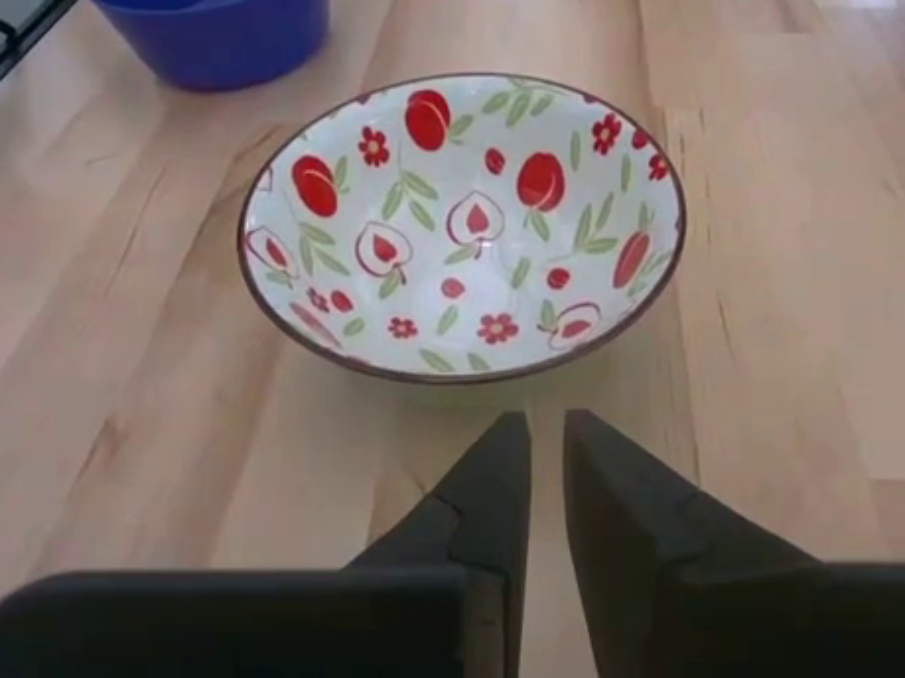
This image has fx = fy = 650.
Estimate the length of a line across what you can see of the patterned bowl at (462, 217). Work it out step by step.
Actual span ≈ 11.7 cm
Edges: (240, 240), (685, 217)
Apparent span = √((685 - 240)² + (240 - 217)²) = 446 px
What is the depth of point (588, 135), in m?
0.200
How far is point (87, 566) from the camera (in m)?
0.175
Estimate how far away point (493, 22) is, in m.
0.341
